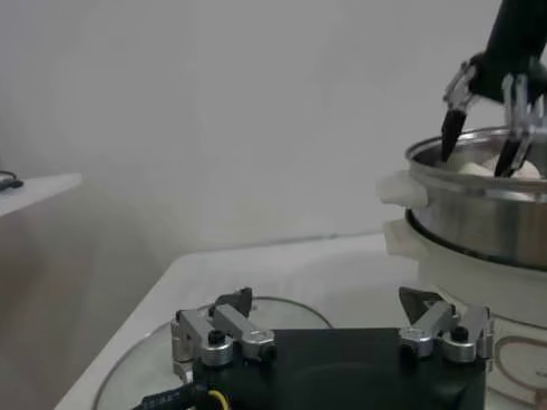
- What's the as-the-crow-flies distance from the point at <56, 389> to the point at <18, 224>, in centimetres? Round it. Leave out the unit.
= 44
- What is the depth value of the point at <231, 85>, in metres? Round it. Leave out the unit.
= 0.69
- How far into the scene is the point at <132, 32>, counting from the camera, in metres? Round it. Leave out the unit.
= 0.68
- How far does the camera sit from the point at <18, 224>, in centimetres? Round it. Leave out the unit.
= 82
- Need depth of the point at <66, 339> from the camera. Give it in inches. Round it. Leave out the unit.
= 36
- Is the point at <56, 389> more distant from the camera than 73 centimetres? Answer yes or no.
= Yes
